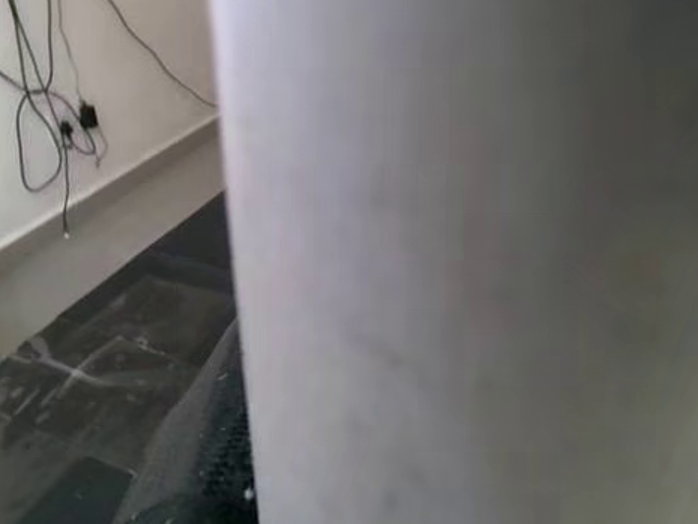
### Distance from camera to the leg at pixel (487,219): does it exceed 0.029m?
Yes.

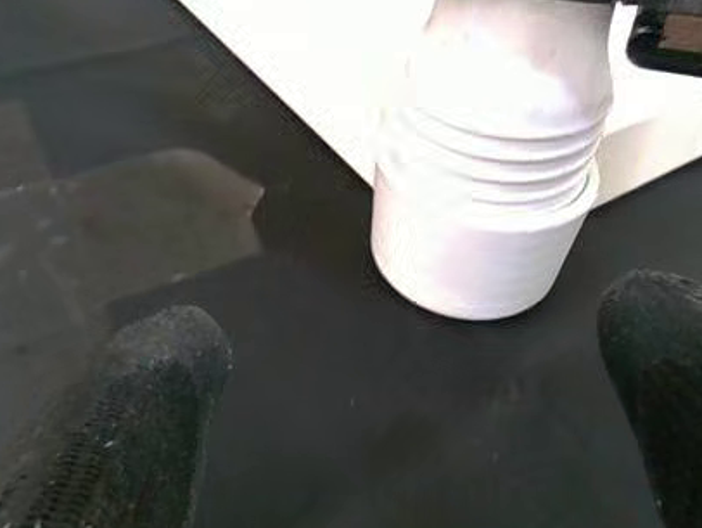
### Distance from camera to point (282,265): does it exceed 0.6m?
No.

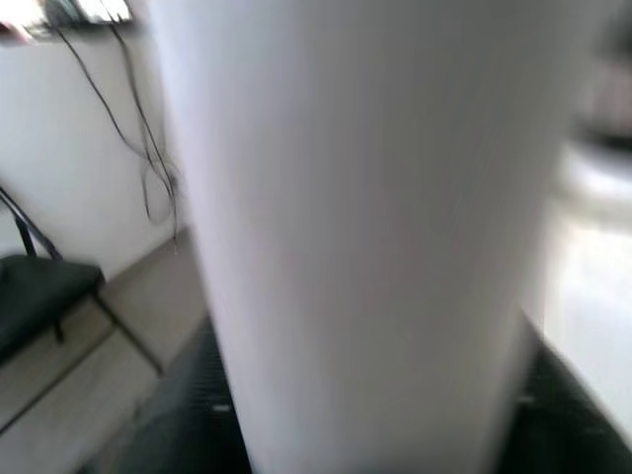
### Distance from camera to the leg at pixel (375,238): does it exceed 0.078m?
No.

